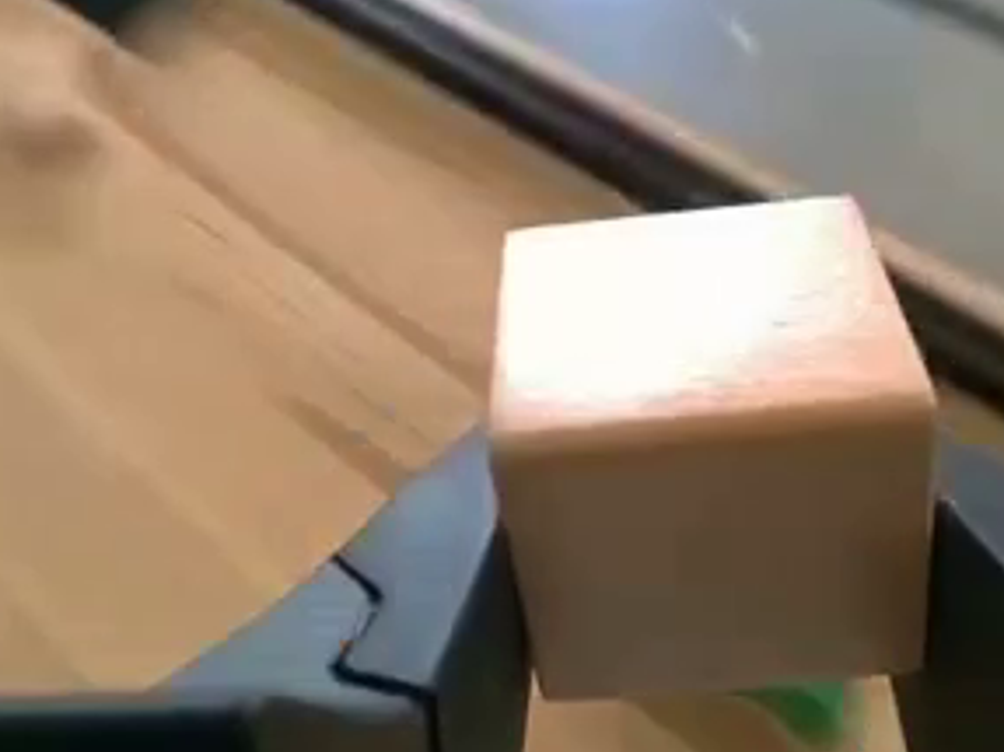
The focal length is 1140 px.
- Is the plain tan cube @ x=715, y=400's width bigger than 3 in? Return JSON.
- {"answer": false}
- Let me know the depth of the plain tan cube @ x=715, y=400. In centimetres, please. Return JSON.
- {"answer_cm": 8.0}
